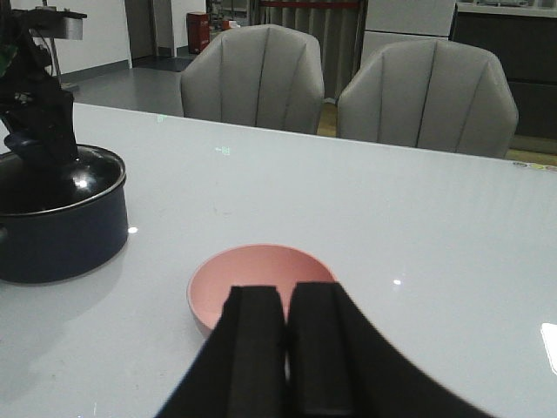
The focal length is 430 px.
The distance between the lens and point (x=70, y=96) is 44.2cm.
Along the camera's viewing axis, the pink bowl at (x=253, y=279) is 44.3cm out.
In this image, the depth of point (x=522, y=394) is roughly 36.3cm.
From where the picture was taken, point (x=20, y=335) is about 40.1cm away.
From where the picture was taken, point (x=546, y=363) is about 39.5cm away.
